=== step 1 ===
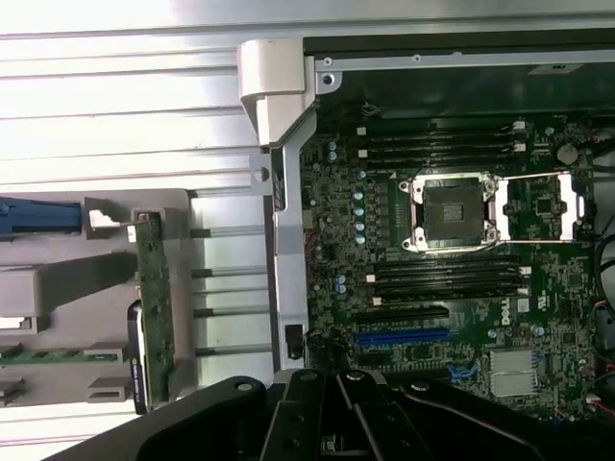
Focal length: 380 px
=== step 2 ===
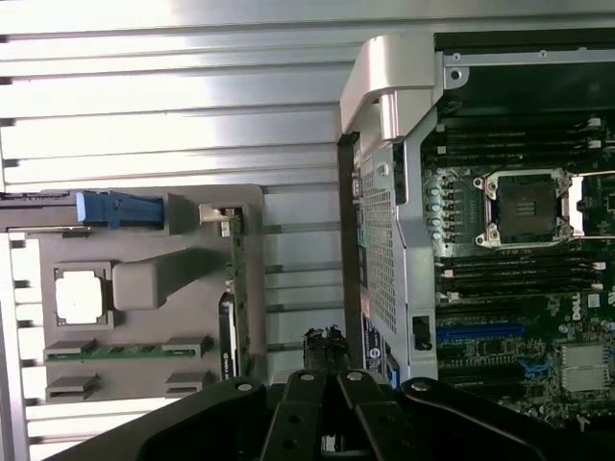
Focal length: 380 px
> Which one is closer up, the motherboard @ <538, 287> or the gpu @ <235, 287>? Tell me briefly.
It looks like the gpu is nearer.
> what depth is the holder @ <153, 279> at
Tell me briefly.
The depth is 9.1 inches.
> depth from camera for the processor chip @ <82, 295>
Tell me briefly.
Its depth is about 13.8 inches.
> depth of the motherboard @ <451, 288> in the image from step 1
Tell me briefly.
Roughly 14.3 inches.
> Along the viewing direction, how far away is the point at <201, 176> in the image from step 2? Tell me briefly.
Around 14.7 inches.
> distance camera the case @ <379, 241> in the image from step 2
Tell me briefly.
Estimated at 10.7 inches.
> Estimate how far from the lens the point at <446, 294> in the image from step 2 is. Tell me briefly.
I'd say 14.3 inches.
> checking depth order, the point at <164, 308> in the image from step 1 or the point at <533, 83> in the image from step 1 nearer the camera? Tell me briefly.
The point at <533, 83> in the image from step 1 is closer to the camera.
